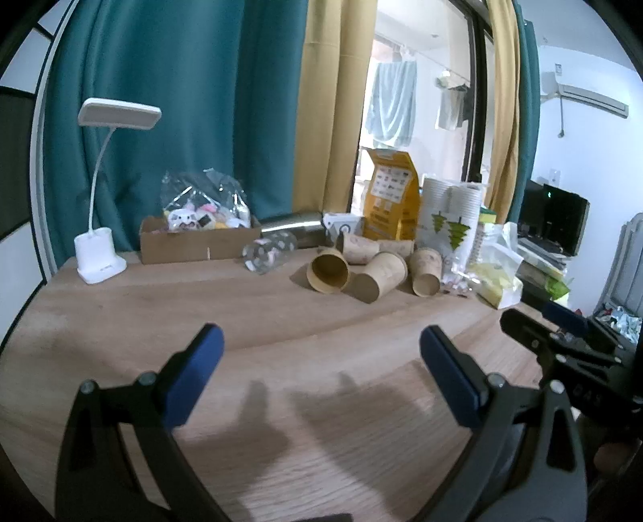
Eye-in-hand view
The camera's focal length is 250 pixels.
* **camera depth of the wooden table at (281,321):** 33 centimeters.
* **pixel (346,401) z-depth:** 22 centimeters.
* **pixel (152,197) camera range:** 44 centimeters.
* **depth at the cardboard box at (193,243):** 44 centimeters.
* **viewer distance to pixel (235,125):** 50 centimeters.
